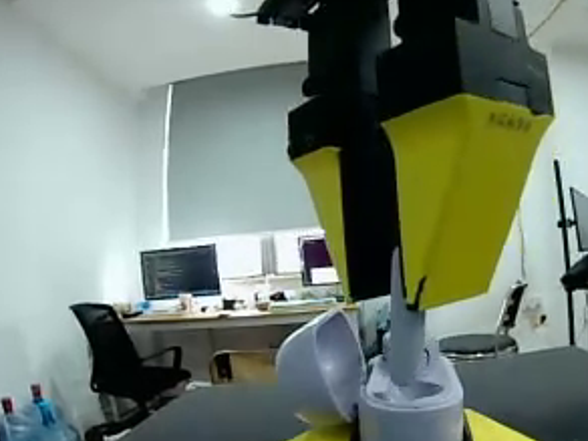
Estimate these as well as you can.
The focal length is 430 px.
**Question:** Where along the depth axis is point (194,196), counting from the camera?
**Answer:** Approximately 123 inches.

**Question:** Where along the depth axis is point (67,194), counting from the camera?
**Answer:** Approximately 95 inches.

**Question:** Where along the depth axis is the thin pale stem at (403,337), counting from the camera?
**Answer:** Approximately 3 inches.

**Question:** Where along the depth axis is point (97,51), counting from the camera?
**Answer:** Approximately 100 inches.

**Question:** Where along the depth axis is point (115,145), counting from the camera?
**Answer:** Approximately 118 inches.

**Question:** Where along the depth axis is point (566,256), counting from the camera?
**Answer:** Approximately 83 inches.

